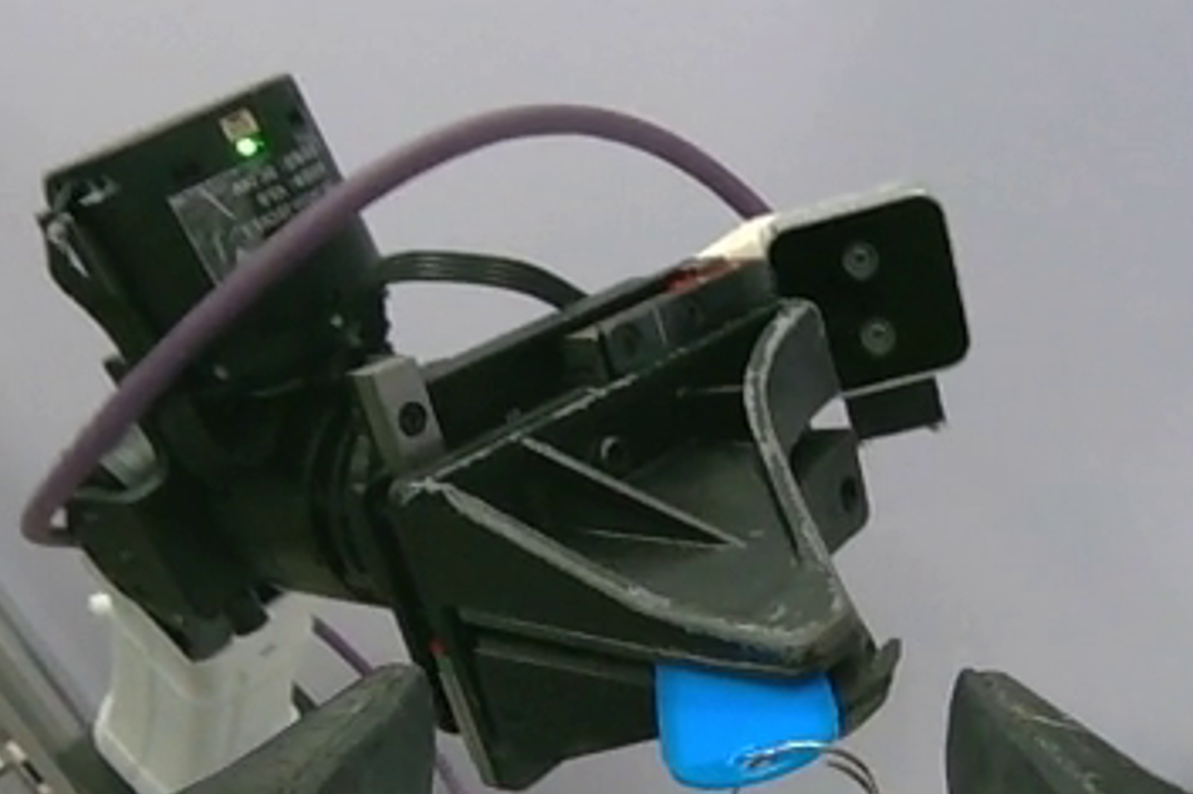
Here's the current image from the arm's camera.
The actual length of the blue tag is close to 2 centimetres.
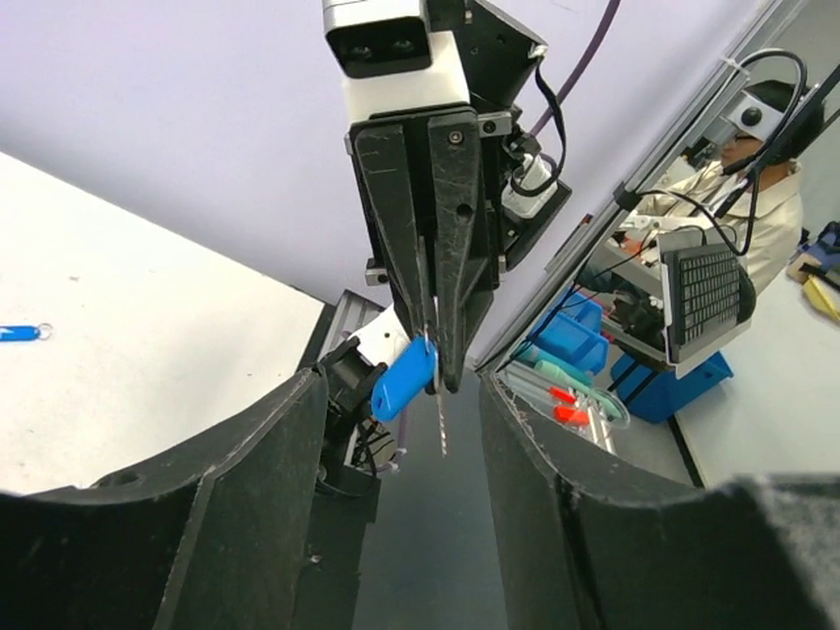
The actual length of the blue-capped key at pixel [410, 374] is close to 4 centimetres.
